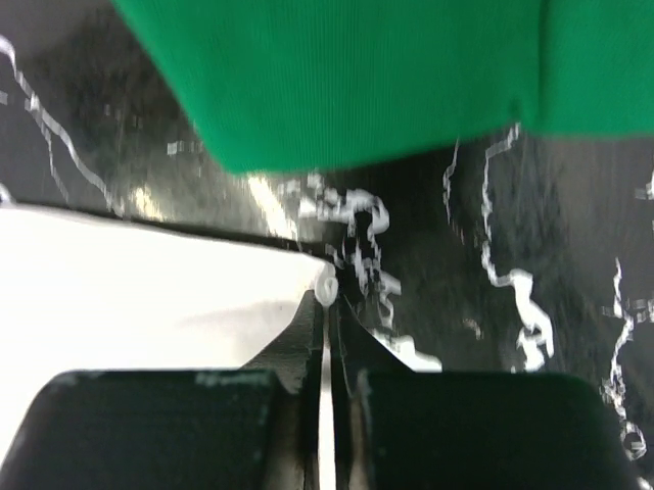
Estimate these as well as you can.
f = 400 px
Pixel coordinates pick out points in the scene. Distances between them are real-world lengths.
Point [614, 301] lies at a distance from point [416, 204] of about 0.084 m.
The camera sees point [416, 204] at a depth of 0.133 m.
Point [596, 322] is at a depth of 0.151 m.
The depth of point [237, 185] is 0.137 m.
Along the optical axis, point [614, 301] is offset behind point [69, 43] by 0.027 m.
Point [189, 312] has a depth from the camera of 0.165 m.
A straight line from point [212, 115] to point [189, 312] would be 0.102 m long.
